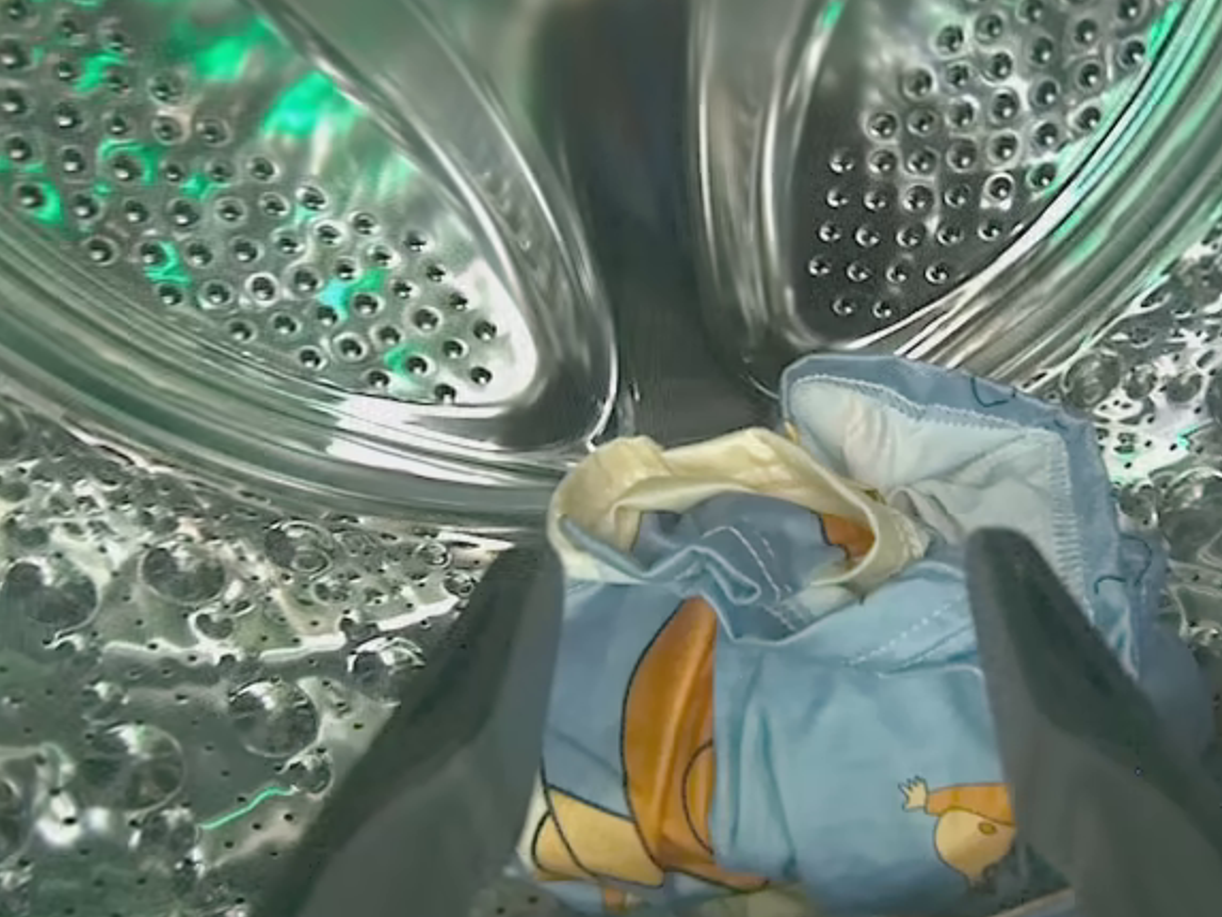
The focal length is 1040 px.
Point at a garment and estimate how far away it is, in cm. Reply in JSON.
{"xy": [785, 734], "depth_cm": 21.8}
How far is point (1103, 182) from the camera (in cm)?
38.0
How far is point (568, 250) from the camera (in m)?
0.370
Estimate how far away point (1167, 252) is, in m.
0.367
